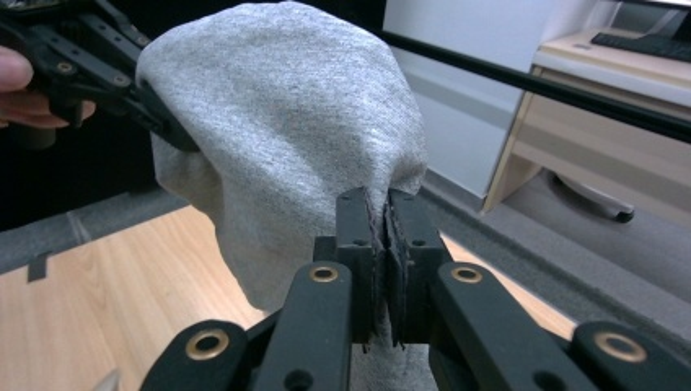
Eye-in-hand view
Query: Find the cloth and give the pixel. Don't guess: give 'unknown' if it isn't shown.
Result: (292, 139)
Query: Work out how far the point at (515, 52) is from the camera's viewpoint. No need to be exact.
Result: Maybe 125 cm.
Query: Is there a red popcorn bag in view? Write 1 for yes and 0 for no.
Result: 0
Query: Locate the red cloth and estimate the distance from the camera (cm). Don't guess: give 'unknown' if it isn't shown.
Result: unknown
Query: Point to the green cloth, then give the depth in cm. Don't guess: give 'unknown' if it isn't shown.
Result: unknown
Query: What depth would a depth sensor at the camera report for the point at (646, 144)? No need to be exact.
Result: Somewhere near 110 cm.
